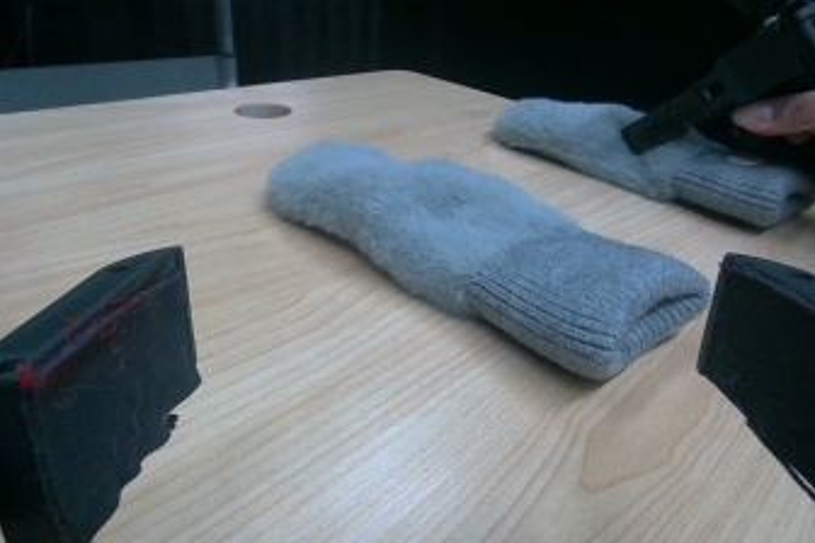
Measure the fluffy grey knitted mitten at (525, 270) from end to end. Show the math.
Real size ≈ 20.8 cm
Edge pixels: (285, 160), (669, 336)
Size in pixels = √((669 - 285)² + (336 - 160)²) = 422 px
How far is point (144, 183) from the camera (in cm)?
31.7
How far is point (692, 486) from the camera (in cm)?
15.5
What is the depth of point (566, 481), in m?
0.154
